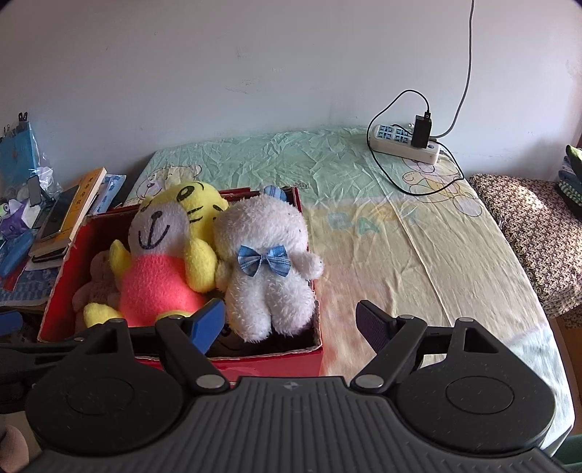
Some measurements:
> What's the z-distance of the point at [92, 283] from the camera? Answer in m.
0.270m
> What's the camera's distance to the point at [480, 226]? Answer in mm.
419mm
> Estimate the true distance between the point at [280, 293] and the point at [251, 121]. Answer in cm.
57.3cm
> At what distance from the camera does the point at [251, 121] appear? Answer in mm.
649mm
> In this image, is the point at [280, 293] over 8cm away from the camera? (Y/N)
Y
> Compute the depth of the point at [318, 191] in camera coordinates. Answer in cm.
50.3cm
